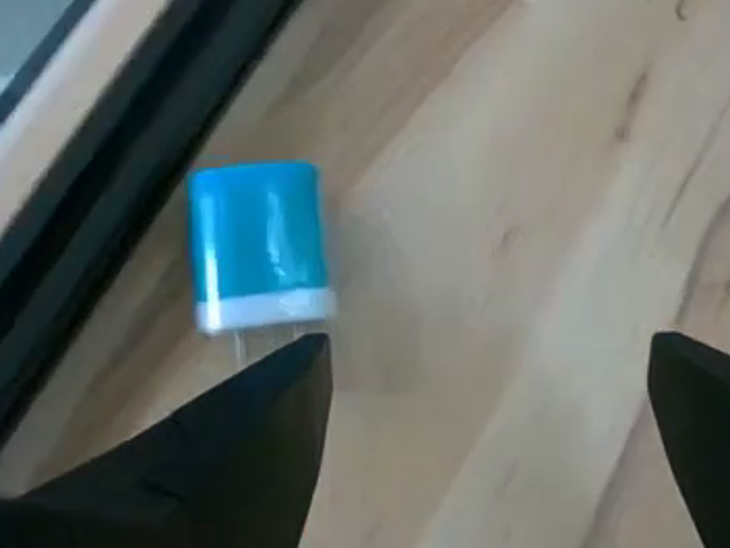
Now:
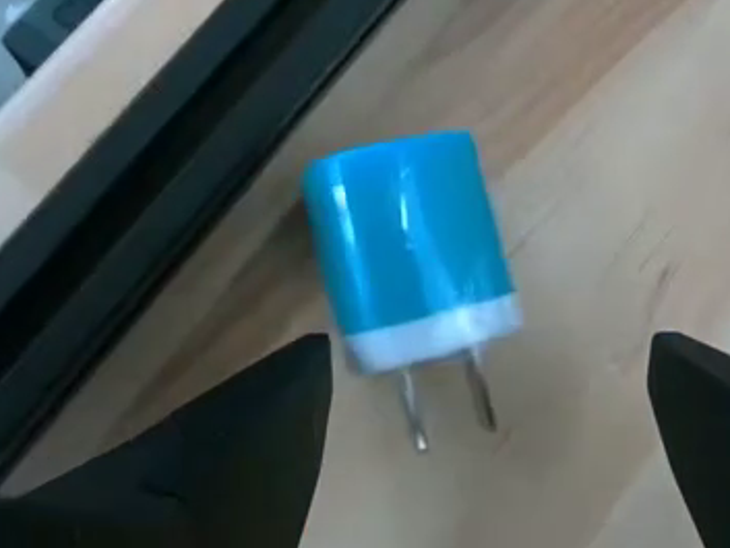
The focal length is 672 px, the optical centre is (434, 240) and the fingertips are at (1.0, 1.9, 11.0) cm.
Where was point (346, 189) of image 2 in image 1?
[211, 200]
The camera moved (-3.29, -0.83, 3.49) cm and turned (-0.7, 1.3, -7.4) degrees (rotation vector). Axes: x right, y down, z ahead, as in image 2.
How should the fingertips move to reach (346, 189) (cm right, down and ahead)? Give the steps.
Match in image 1: (211, 200)
Lens distortion: small
Corrected for the turn = (211, 200) rotated by (0.7, -1.3, 7.4) degrees = (201, 162)
Shift in x = 201 - 346 = -145 px
Pixels from centre = 201 - 434 = -233 px
Depth = (focal length · move right - pixels from centre · move ahead) / shift = (672 · (-3.29) - (-233) · 3.49) / (-145) = (-2210.88 - (-813.17)) / (-145) = -1397.71 / (-145) = 9.6 cm
Right of the camera = (x - centre x) · depth / focal length = (346 - 434) · 9.6 / 672 = -1.3 cm
Down from the camera = (y - centre y) · depth / focal length = (189 - 240) · 9.6 / 672 = -0.7 cm
Offset = (right, down, depth) - fingertips = (-1.3, -0.7, 9.6) - (1.0, 1.9, 11.0) = (-2.3, -2.6, -1.4) cm
Is that point where the fingertips would close? no
